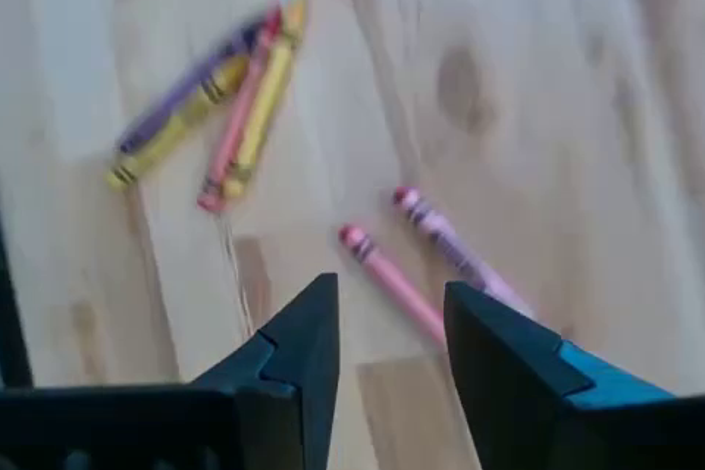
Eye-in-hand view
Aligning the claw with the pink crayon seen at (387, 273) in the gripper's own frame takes 0.1 cm to the right and 3.3 cm down.
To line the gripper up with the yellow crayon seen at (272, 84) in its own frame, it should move 4.7 cm to the left and 3.7 cm up.
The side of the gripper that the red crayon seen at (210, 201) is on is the left.
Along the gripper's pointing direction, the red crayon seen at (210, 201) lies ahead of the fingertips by 10.8 cm.
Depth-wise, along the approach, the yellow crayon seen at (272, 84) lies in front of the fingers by 11.3 cm.
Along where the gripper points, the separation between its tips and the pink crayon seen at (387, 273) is 7.6 cm.
